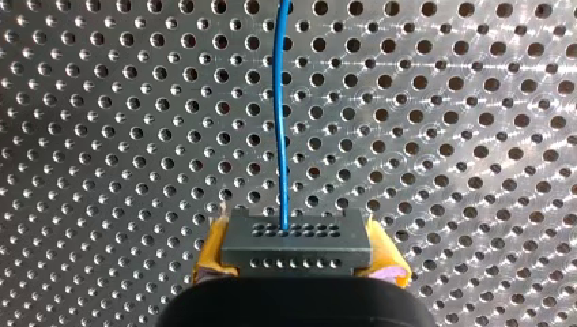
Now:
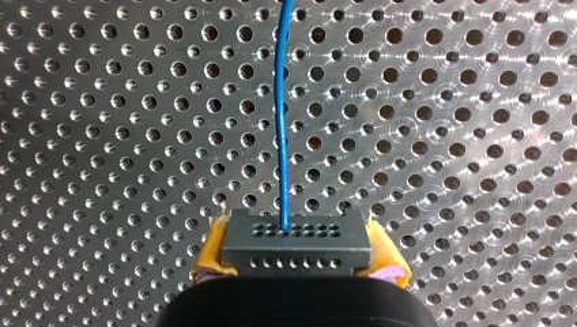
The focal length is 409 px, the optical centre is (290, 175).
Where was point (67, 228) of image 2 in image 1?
[80, 222]
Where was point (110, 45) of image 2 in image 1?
[127, 51]
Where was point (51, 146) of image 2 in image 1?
[68, 145]
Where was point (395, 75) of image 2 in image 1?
[389, 81]
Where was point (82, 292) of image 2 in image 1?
[92, 285]
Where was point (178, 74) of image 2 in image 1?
[190, 79]
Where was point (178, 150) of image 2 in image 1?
[188, 149]
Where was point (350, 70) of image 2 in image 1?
[348, 76]
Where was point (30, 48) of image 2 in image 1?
[53, 54]
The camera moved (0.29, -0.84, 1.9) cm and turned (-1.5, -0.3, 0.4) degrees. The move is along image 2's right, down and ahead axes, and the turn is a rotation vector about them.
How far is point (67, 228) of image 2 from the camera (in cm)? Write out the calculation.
Same point in image 1: (80, 222)
Lens distortion: small
Without the rotation = (80, 222) rotated by (1.5, 0.3, -0.4) degrees = (84, 213)
Disparity in x = 84 - 67 = 17 px
Pixels from centre = 84 - 290 = -206 px
Depth = (focal length * move right - pixels from centre * move ahead) / disparity = (409 * 0.29 - (-206) * 1.9) / 17 = (118.61 - (-391.4)) / 17 = 510.01 / 17 = 30.0 cm
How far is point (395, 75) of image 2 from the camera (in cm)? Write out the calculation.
Same point in image 1: (389, 81)
Lens distortion: small
Without the rotation = (389, 81) rotated by (1.5, 0.3, -0.4) degrees = (391, 69)
Disparity in y = 69 - 75 = -6 px, too small to triangulate
Depth by eye: about 22.5 cm
